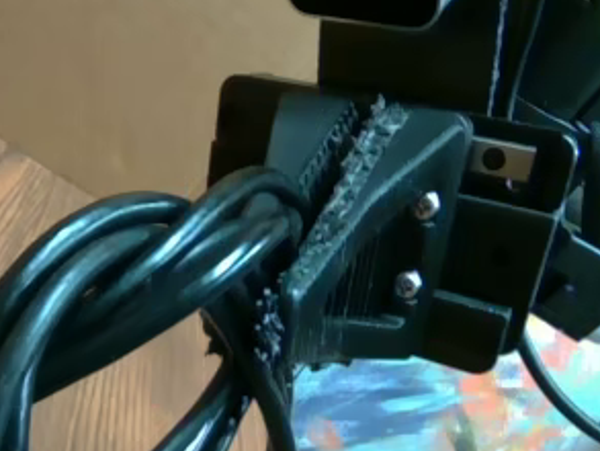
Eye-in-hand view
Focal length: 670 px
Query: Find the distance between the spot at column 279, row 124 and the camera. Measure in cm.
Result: ~16.8 cm
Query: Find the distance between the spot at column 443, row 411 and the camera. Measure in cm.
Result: ~126.7 cm
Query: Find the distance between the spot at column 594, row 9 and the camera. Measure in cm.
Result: ~23.1 cm
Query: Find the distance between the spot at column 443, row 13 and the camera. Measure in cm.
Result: ~18.2 cm
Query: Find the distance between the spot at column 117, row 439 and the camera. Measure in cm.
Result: ~62.7 cm
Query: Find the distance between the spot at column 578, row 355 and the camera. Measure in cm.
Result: ~118.9 cm
